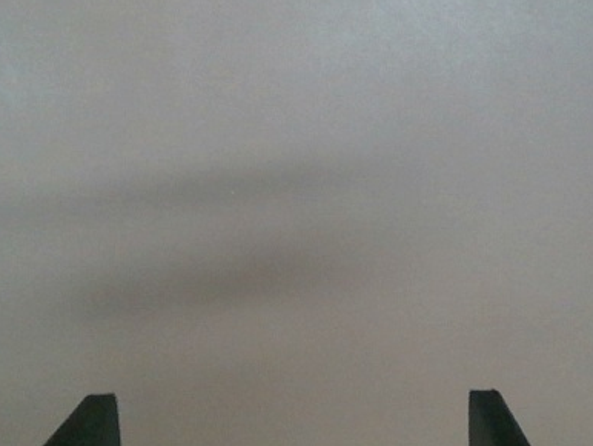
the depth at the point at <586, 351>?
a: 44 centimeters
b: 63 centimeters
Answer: b
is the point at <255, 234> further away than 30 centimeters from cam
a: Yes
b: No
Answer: a
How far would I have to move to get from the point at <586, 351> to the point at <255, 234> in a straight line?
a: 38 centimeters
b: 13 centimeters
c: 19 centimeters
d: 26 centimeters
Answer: a
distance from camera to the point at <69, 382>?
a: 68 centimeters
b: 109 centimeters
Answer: a
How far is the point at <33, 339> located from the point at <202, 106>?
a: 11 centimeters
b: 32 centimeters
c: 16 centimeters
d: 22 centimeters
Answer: b
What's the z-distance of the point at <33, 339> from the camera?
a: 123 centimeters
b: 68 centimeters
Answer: b
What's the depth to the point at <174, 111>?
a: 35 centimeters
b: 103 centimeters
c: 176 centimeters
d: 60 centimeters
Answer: d
